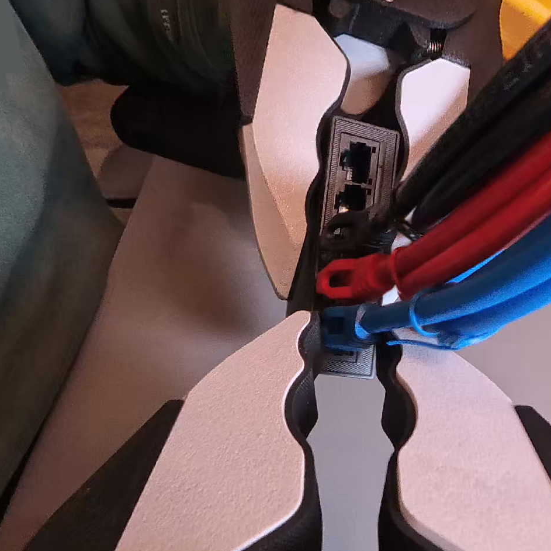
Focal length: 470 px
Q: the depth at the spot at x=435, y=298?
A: 88 mm from the camera.
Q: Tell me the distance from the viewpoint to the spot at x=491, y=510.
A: Roughly 63 mm from the viewpoint.
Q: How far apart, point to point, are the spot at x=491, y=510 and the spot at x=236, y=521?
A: Straight line: 39 mm.
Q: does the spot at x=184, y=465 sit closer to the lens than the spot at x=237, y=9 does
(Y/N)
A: Y.
